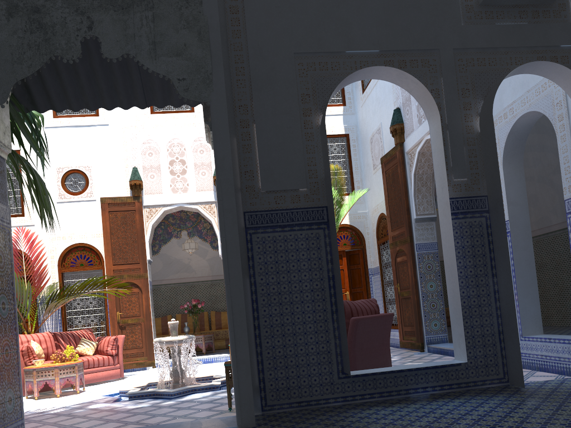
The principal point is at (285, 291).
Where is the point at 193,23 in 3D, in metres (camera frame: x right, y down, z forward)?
(-0.46, -1.33, 2.43)

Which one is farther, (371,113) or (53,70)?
(371,113)

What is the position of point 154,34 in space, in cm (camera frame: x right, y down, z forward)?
(-64, -125, 239)

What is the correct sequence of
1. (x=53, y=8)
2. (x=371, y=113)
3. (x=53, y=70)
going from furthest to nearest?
(x=371, y=113) → (x=53, y=70) → (x=53, y=8)

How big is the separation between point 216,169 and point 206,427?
1.27 m

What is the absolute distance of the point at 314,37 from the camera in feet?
9.15

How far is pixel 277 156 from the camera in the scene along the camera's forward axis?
272 centimetres

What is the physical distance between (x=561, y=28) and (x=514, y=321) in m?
1.84

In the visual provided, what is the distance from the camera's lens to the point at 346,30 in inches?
111

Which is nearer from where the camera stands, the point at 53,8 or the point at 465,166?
the point at 53,8

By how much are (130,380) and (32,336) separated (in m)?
1.23

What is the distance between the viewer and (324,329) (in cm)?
270

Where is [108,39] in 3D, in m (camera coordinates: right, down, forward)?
(-0.86, -1.22, 2.37)

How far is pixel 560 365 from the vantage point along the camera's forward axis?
11.3ft

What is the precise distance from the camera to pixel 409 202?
5.84 meters

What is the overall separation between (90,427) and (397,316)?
4.16m

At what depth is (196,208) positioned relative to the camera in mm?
7287

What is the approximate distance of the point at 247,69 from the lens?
2.74m

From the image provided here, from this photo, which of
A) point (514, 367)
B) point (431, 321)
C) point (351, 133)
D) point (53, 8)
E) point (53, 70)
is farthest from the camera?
point (351, 133)

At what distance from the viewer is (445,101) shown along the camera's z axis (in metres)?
2.86

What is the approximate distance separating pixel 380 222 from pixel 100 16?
5227 mm

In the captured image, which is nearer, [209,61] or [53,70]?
[209,61]

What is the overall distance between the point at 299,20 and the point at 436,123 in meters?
0.98
